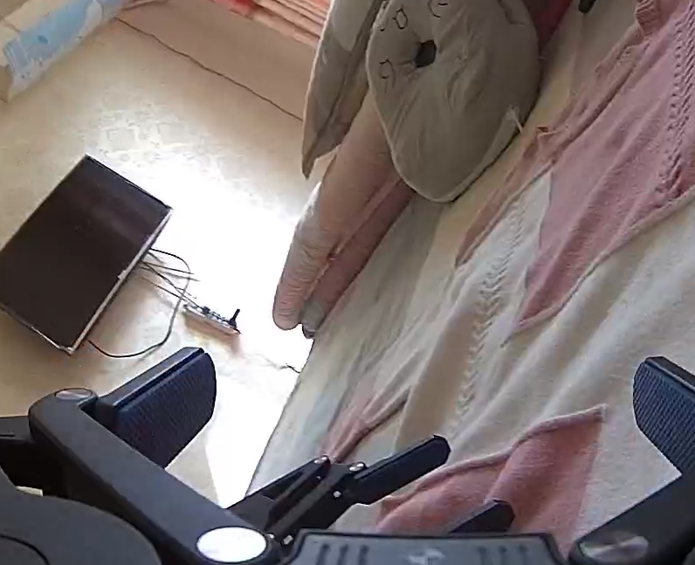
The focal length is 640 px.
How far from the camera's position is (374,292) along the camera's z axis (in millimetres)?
1181

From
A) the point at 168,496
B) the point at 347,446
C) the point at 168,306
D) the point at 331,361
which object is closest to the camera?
the point at 168,496

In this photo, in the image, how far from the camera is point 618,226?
0.357 metres

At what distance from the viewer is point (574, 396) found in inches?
12.37

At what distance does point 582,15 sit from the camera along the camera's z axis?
0.710m

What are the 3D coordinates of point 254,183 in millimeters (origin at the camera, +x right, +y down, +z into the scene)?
(-406, -419, 2783)

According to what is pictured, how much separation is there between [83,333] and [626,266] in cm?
199.3

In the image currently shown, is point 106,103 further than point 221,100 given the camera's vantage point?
No

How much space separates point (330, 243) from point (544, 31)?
2.551 ft

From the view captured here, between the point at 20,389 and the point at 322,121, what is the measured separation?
4.632 feet

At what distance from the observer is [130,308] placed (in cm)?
228.5

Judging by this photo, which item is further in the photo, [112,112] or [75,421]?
[112,112]

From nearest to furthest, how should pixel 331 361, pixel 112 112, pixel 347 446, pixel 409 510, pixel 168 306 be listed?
pixel 409 510
pixel 347 446
pixel 331 361
pixel 168 306
pixel 112 112

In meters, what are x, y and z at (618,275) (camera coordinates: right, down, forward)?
(0.145, -0.002, 0.331)

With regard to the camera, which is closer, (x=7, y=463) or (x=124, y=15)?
(x=7, y=463)

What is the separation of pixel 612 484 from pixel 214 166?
8.719 feet

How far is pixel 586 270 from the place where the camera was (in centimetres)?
36.3

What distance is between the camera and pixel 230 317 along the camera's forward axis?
2369 millimetres

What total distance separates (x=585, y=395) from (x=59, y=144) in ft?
8.591

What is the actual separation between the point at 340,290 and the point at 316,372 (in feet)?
1.022

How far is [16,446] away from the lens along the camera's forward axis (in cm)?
8.5

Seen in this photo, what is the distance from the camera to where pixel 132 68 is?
284.9 centimetres

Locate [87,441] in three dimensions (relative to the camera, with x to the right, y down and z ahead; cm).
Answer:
(-3.5, 2.2, 8.1)
